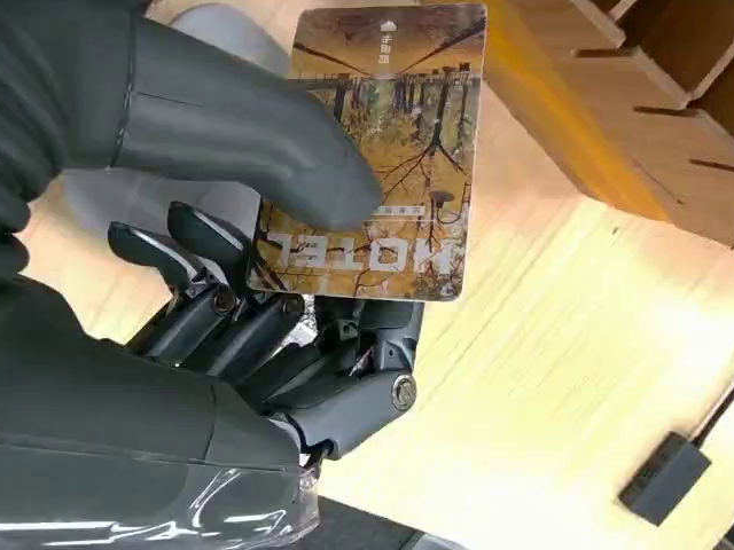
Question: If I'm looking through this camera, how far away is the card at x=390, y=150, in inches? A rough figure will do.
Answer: 5 in

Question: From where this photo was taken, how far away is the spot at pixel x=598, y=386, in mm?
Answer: 328 mm

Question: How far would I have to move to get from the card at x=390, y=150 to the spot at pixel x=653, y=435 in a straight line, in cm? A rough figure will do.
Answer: 36 cm

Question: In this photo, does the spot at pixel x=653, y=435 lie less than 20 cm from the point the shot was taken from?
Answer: no

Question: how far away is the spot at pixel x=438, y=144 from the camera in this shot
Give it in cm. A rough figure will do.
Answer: 12 cm

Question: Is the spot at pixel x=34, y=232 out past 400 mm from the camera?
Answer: no

